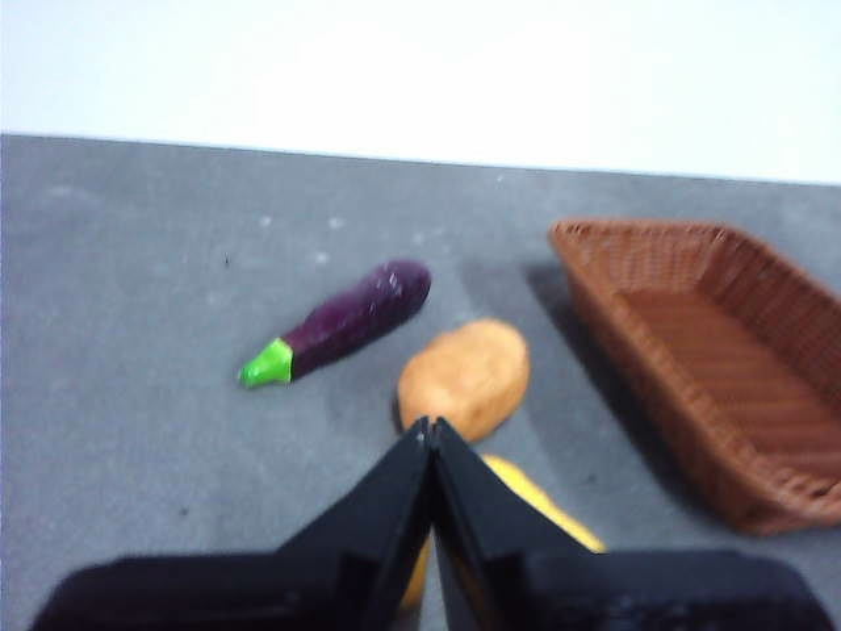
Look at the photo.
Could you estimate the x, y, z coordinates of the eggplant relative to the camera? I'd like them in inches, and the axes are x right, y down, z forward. -1.9, 0.0, 15.8
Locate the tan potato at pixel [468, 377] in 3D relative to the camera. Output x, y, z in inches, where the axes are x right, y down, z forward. 0.8, 1.3, 12.7
